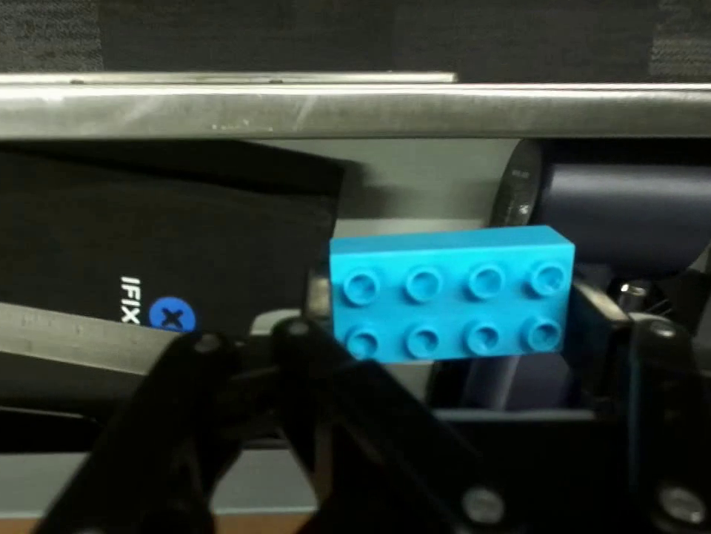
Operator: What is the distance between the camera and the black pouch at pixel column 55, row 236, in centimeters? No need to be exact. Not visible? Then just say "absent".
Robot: 24 centimetres
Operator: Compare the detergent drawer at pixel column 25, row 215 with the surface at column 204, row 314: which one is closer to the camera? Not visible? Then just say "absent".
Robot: absent
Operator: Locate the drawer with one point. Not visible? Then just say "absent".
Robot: column 344, row 114
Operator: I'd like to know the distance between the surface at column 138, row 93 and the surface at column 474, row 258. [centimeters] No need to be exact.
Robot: 11 centimetres
